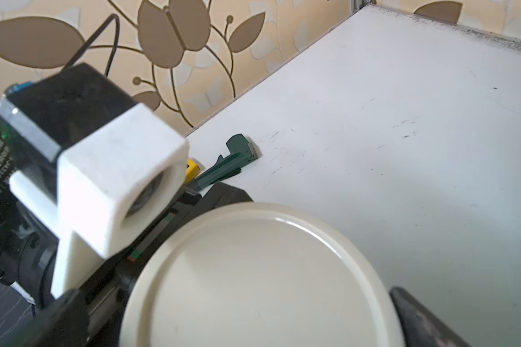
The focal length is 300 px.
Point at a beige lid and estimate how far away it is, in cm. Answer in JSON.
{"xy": [260, 320], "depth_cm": 9.0}
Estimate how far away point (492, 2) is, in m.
0.529
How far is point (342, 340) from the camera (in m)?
0.080
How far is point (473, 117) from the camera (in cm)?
45.1
